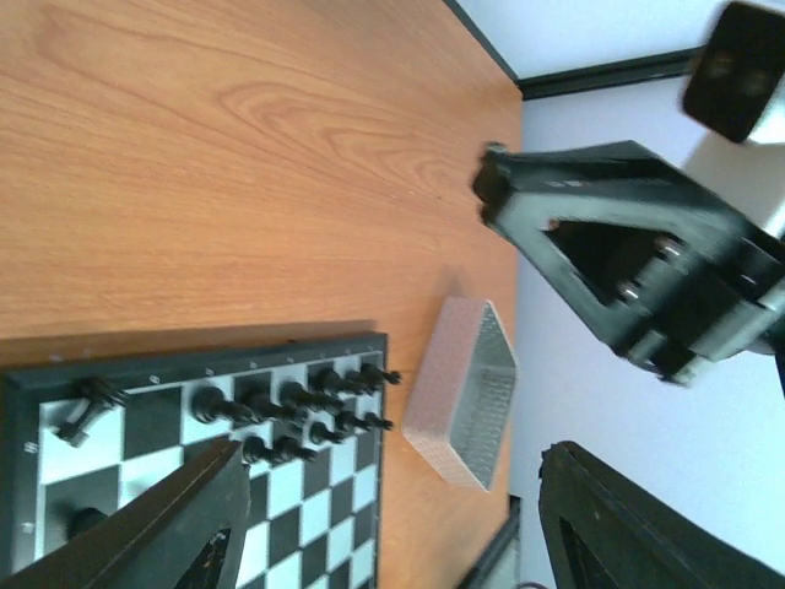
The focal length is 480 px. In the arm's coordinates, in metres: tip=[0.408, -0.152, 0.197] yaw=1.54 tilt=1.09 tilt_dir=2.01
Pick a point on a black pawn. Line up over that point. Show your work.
Black pawn: at (102, 395)
Where the gripper would land: (16, 384)
Offset right in the image ≈ 0.025 m
Offset up in the image ≈ -0.007 m
Image right, in the arm's axes = (cos(yaw), sin(yaw)) = (cos(1.54), sin(1.54)) = (0.031, 1.000)
Image up, in the arm's axes = (-sin(yaw), cos(yaw)) = (-1.000, 0.031)
Move = offset right · image right + offset up · image up = 0.025 · (0.031, 1.000) + (-0.007) · (-1.000, 0.031) = (0.008, 0.025) m
Goal = tip + move = (0.408, -0.152) + (0.008, 0.025) = (0.416, -0.127) m
Distance to move = √(0.008² + 0.025²) = 0.026 m
Lined up before moving (within 0.02 m)? 0.026 ≥ 0.02, so no
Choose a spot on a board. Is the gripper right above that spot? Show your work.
Board: at (312, 534)
Where the gripper would land: (16, 384)
Offset right in the image ≈ 0.176 m
Offset up in the image ≈ -0.138 m
Image right, in the arm's axes = (cos(yaw), sin(yaw)) = (cos(1.54), sin(1.54)) = (0.031, 1.000)
Image up, in the arm's axes = (-sin(yaw), cos(yaw)) = (-1.000, 0.031)
Move = offset right · image right + offset up · image up = 0.176 · (0.031, 1.000) + (-0.138) · (-1.000, 0.031) = (0.143, 0.172) m
Goal = tip + move = (0.408, -0.152) + (0.143, 0.172) = (0.551, 0.020) m
Distance to move = √(0.143² + 0.172²) = 0.224 m
Lined up (within 0.02 m)? 0.224 ≥ 0.02, so no
